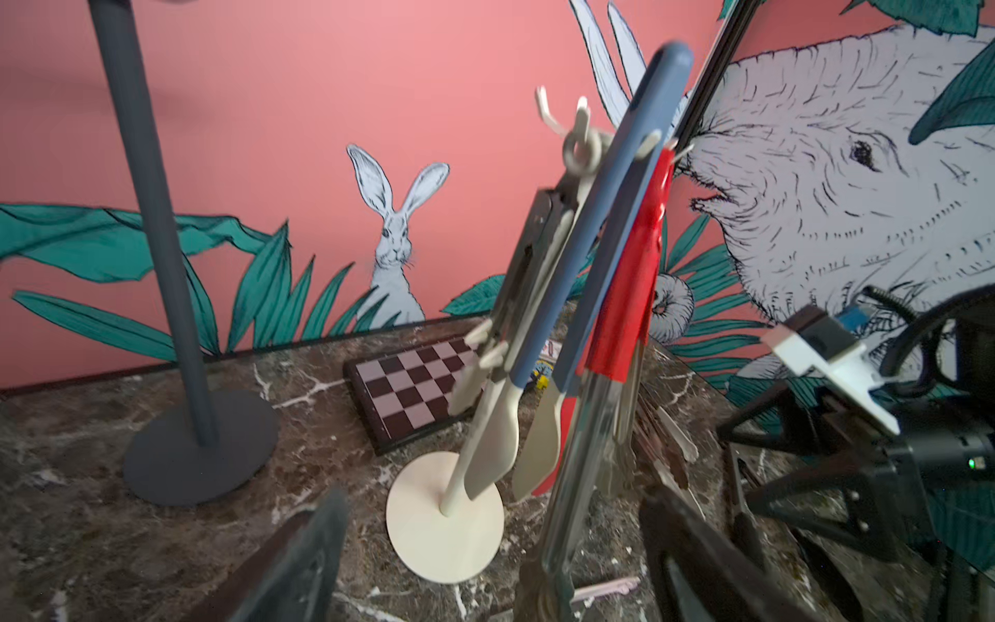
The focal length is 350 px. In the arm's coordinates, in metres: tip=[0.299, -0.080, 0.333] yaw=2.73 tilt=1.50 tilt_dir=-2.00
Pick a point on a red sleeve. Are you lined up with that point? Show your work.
Red sleeve: pixel (624, 300)
Where the gripper would land if it went straight down: below the picture
Offset right in the picture ≈ 0.074 m
Offset up in the picture ≈ 0.110 m
Picture right, in the arm's axes = (cos(yaw), sin(yaw)) = (cos(2.73), sin(2.73)) = (-0.916, 0.400)
Picture up, in the arm's axes = (-sin(yaw), cos(yaw)) = (-0.400, -0.916)
Move = offset right · picture right + offset up · picture up = 0.074 · (-0.916, 0.400) + 0.110 · (-0.400, -0.916) = (-0.112, -0.071) m
Goal = tip + move = (0.299, -0.080) + (-0.112, -0.071) = (0.187, -0.151) m
Length of the move = √((-0.112)² + (-0.071)²) = 0.133 m
Lined up (within 0.02 m)? 0.133 ≥ 0.02, so no
